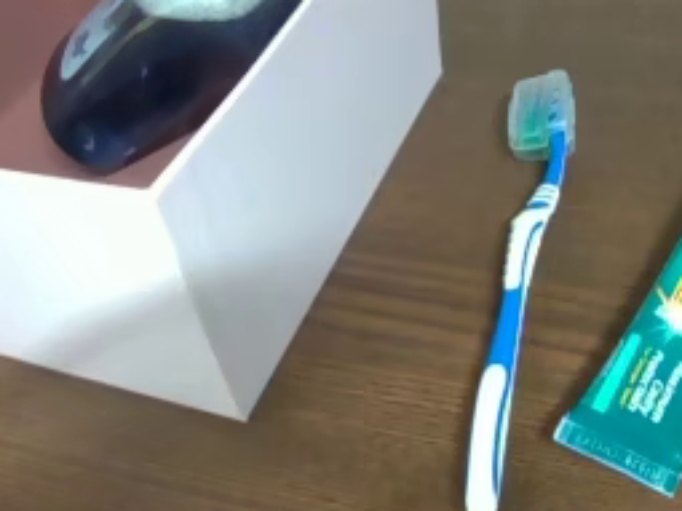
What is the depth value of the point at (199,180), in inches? Around 8.6 inches.
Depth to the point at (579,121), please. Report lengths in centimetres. Approximately 34.3 centimetres.
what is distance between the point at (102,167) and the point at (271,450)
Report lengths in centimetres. Just about 15.0 centimetres.
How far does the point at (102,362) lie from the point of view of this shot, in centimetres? 27.3 centimetres.
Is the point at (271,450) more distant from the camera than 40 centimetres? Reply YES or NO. NO
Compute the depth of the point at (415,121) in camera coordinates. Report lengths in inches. Roughly 14.1 inches.
